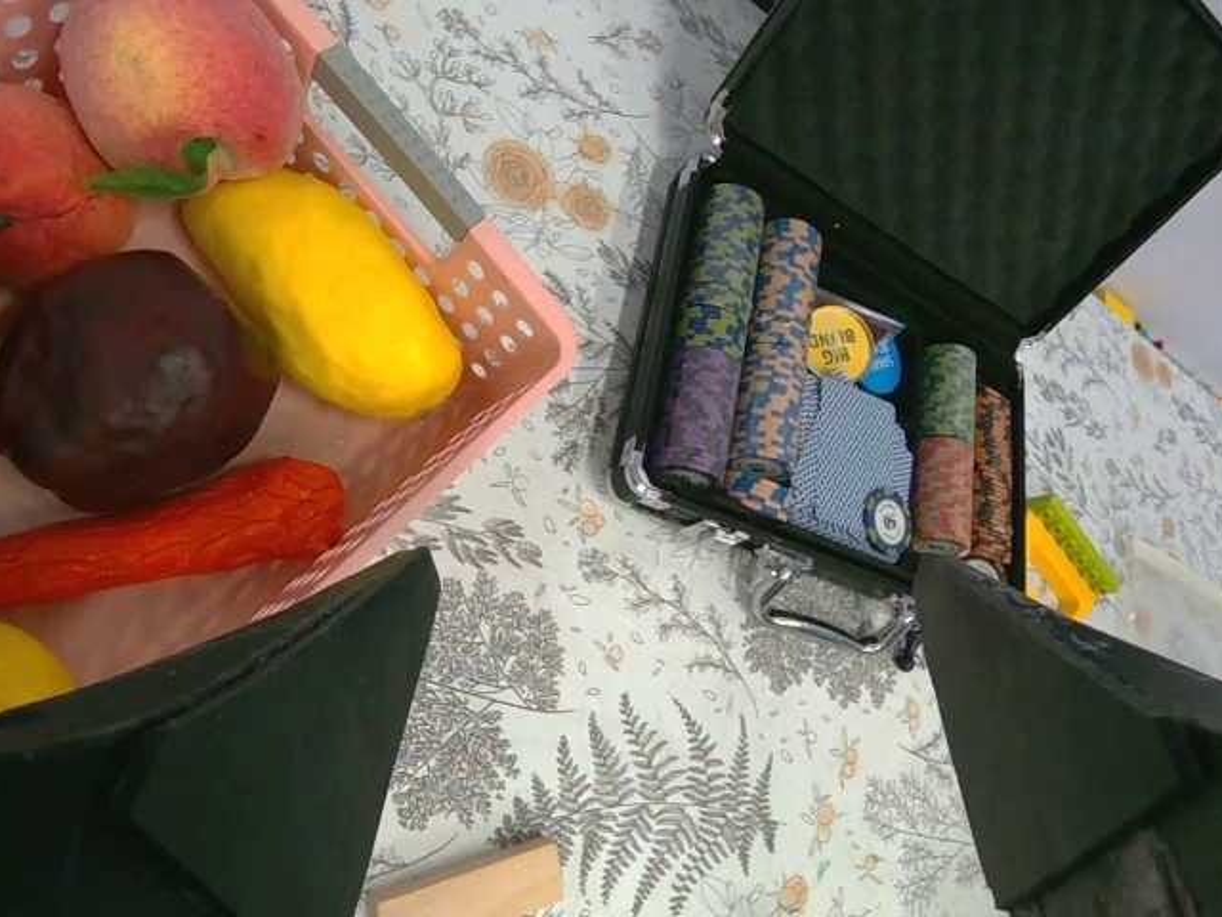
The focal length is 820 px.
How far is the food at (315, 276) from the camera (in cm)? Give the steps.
True size ~ 10.8 cm
Endpoints: (241, 181), (422, 415)
Size in the image = sqrt((422 - 241)**2 + (415 - 181)**2) = 296 px
Distance from the camera = focal length * true size / size in the image = 820 * 10.8 / 296 = 29.9 cm
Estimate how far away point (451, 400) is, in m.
0.366
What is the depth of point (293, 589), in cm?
28.5
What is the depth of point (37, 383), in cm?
24.2
